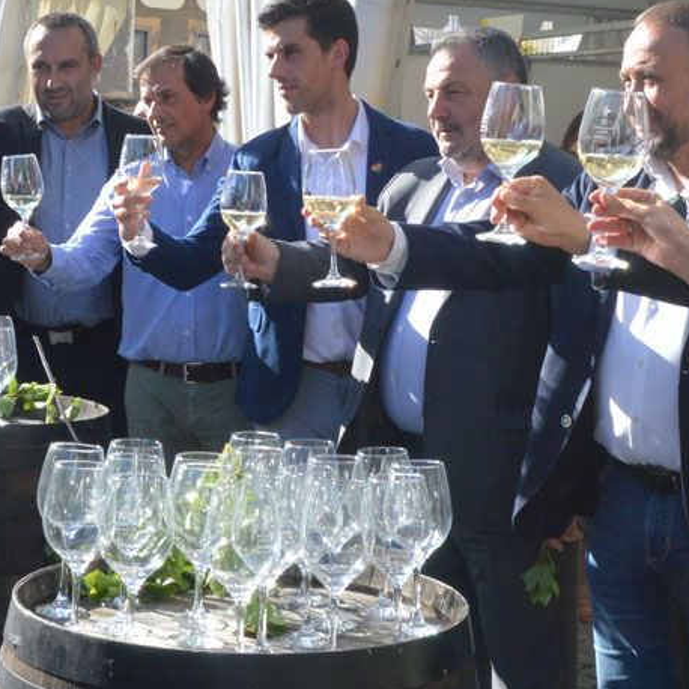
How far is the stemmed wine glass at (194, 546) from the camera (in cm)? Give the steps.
Edge pixels: (199, 453), (186, 641)
Physical span ≈ 28.3 cm
Span in pixels = √((199 − 186)² + (641 − 453)²) = 188 px
Focal length ≈ 1610 px
Distance from the camera = focal length × physical span ÷ span in pixels = 1610 × 28.3 ÷ 188 = 242.4 cm
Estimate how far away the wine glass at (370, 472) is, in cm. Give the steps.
Edge pixels: (382, 446), (382, 617)
Physical span ≈ 27.3 cm
Span in pixels = 617 − 446 = 171 px
Distance from the camera = focal length × physical span ÷ span in pixels = 1610 × 27.3 ÷ 171 = 257.0 cm
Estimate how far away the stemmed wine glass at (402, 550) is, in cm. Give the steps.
Edge pixels: (400, 462), (400, 638)
Physical span ≈ 26.4 cm
Span in pixels = 638 − 462 = 176 px
Distance from the camera = focal length × physical span ÷ span in pixels = 1610 × 26.4 ÷ 176 = 241.5 cm
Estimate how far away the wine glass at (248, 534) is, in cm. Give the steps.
Edge pixels: (249, 446), (245, 644)
Physical span ≈ 29.0 cm
Span in pixels = √((249 − 245)² + (644 − 446)²) = 198 px
Distance from the camera = focal length × physical span ÷ span in pixels = 1610 × 29.0 ÷ 198 = 235.8 cm
